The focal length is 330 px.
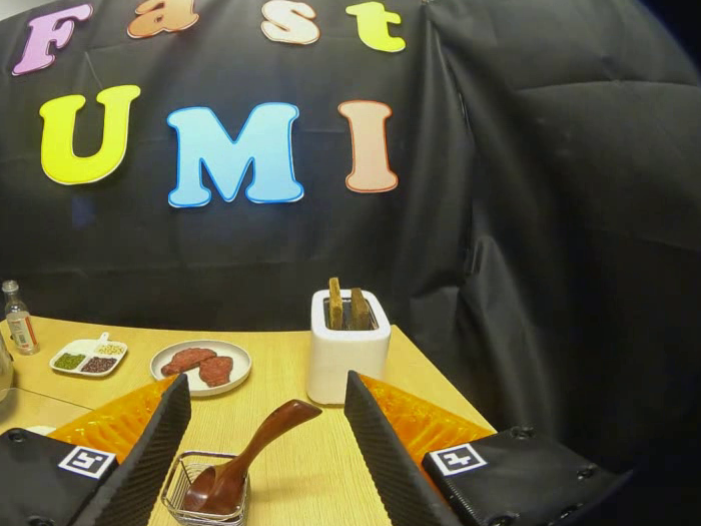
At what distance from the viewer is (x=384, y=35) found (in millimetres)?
872

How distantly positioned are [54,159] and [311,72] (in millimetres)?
828

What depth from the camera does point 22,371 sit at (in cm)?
36.3

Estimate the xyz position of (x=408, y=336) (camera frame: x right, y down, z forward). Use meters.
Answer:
(0.203, 0.276, 1.052)

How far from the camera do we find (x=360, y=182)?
0.90m

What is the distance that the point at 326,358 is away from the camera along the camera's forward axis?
1.487 ft

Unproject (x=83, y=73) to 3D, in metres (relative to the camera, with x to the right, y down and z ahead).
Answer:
(-0.756, -0.660, 0.544)

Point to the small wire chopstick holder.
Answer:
(207, 509)

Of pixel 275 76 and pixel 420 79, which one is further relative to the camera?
pixel 420 79

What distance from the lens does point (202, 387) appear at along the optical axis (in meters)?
0.49

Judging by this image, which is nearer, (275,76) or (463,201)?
(275,76)

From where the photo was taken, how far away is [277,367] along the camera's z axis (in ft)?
1.96

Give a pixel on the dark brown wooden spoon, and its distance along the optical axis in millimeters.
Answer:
(236, 468), 214 millimeters

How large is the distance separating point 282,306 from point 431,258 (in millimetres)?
483

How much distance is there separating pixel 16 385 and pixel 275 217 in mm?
803

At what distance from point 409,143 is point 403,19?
61.9cm

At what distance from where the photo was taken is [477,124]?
0.86 m

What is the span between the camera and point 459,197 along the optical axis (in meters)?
0.94
